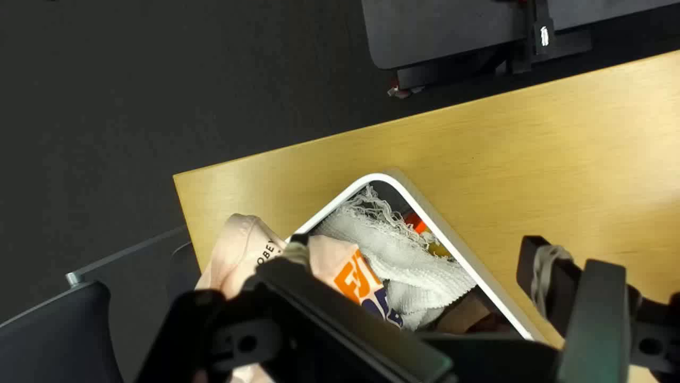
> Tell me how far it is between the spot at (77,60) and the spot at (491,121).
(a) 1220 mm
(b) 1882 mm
b
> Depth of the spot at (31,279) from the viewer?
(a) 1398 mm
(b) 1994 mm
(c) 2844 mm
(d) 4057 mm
b
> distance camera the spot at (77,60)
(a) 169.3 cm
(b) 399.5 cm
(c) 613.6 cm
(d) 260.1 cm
a
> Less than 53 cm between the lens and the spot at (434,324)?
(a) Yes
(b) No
a
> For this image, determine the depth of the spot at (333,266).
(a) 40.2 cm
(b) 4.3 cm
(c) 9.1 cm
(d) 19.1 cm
a
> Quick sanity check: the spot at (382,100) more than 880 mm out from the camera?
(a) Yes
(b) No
a
